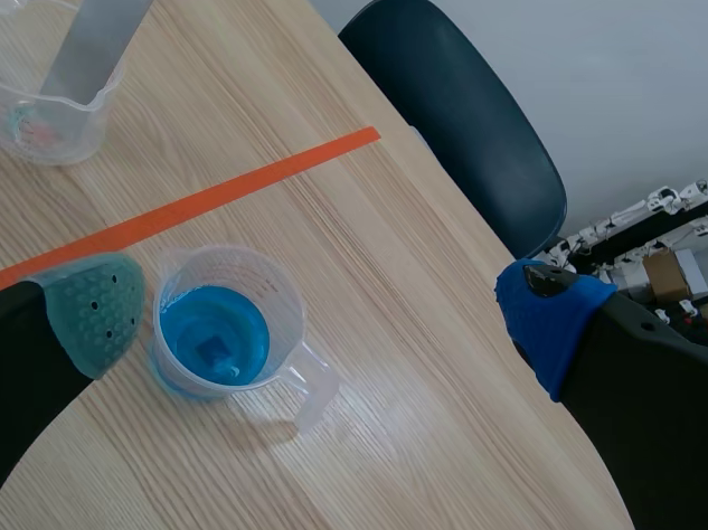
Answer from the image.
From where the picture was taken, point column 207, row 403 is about 32 cm away.
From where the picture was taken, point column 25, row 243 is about 31 cm away.
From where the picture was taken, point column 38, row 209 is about 32 cm away.
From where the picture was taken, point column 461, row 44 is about 62 cm away.
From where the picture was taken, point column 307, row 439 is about 35 cm away.
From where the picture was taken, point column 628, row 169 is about 149 cm away.
